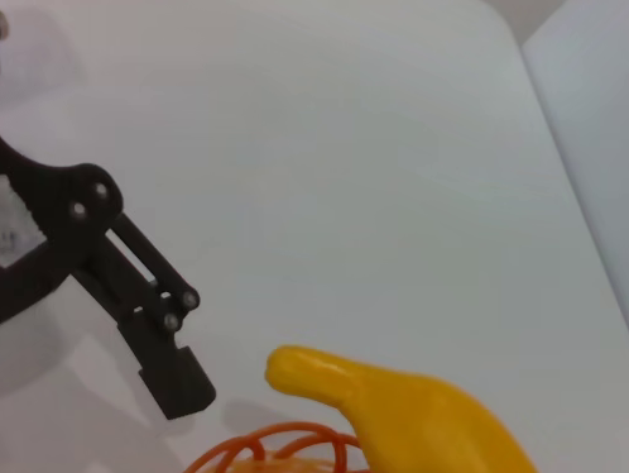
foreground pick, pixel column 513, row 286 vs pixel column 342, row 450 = pixel column 342, row 450
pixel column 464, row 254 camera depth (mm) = 403
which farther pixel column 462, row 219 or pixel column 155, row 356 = pixel column 462, row 219
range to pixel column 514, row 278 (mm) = 413
